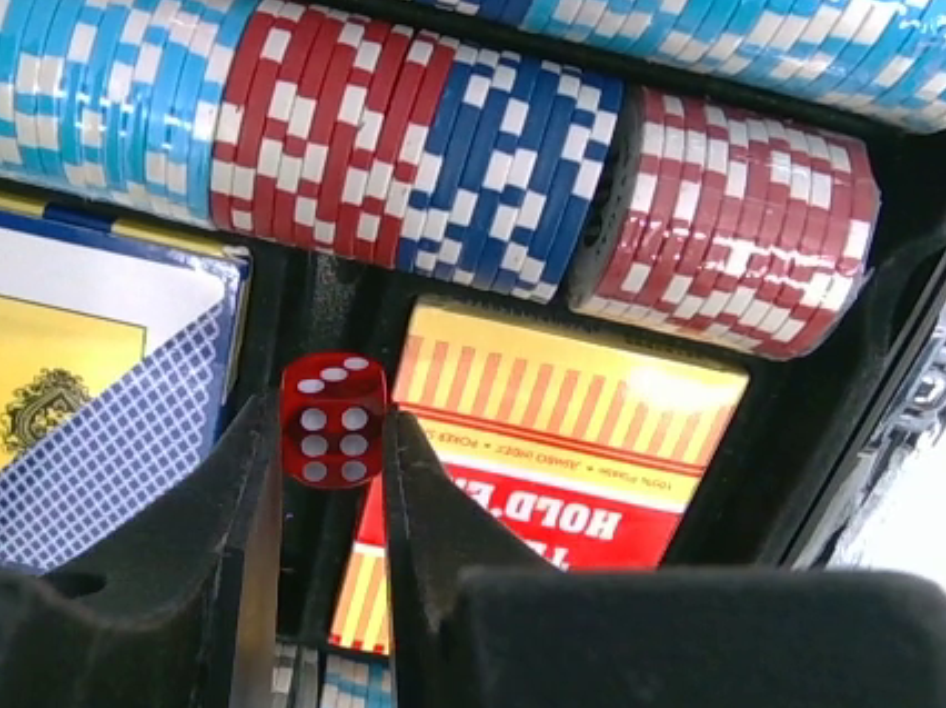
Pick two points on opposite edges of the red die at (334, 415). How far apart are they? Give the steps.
Physical size ≈ 2.3 cm
Opposite edges: (334, 354), (334, 487)
Size in pixels = 487 − 354 = 133 px
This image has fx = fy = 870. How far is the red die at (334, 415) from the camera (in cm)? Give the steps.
Distance from the camera = focal length × physical size ÷ size in pixels = 870 × 2.3 ÷ 133 = 15.0 cm
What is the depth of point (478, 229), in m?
0.13
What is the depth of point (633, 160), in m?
0.13
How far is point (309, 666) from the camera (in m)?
0.20
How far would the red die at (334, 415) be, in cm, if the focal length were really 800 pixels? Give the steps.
Distance from the camera = focal length × physical size ÷ size in pixels = 800 × 2.3 ÷ 133 = 13.8 cm
